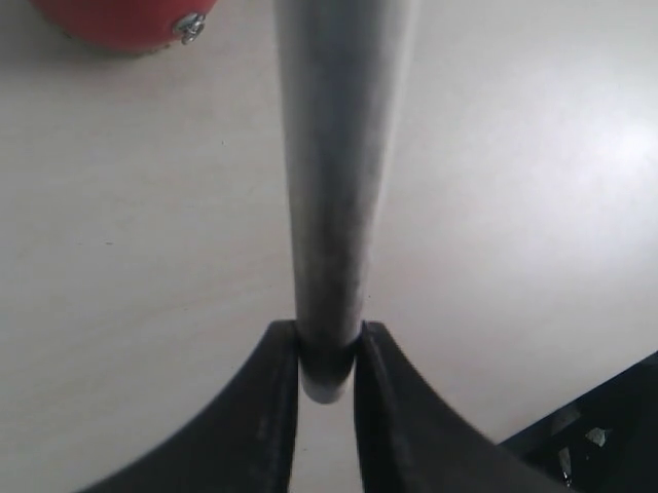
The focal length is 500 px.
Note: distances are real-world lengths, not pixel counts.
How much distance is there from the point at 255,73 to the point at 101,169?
0.136 metres

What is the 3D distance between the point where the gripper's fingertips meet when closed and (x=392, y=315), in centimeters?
29.6

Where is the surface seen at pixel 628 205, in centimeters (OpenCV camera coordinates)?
(30.6, -1.8, 51.9)

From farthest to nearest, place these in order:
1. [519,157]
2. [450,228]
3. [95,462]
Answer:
1. [519,157]
2. [450,228]
3. [95,462]

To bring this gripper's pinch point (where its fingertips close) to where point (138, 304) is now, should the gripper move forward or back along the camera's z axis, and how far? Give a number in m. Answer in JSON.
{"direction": "forward", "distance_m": 0.224}

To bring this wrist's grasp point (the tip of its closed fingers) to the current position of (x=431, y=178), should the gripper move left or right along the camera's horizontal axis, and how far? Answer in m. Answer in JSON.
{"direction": "right", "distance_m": 0.089}

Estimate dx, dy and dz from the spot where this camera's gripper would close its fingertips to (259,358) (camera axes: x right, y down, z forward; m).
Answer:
(-0.014, -0.006, -0.024)

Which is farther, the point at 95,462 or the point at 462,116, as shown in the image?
the point at 462,116

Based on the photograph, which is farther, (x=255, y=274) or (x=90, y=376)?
(x=255, y=274)

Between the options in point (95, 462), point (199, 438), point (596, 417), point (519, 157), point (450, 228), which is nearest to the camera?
point (199, 438)

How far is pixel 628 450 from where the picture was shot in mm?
484

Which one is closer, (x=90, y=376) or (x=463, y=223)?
(x=90, y=376)

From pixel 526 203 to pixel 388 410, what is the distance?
0.434m

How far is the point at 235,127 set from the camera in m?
0.384

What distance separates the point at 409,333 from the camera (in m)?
0.412

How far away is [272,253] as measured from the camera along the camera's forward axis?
1.249 ft

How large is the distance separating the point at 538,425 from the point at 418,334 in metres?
0.144

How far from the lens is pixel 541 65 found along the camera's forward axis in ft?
1.652

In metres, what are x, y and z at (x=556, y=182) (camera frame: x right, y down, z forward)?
(0.221, -0.040, 0.490)

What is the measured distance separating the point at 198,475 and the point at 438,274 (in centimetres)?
38.5

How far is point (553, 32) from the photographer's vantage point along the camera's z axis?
1.693 feet

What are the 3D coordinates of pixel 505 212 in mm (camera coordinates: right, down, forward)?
(163, -11, 463)

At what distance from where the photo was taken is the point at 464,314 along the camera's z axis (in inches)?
17.04

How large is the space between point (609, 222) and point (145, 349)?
17.41 inches

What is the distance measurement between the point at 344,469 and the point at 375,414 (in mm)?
327

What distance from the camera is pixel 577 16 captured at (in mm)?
531

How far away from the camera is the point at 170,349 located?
34.6cm
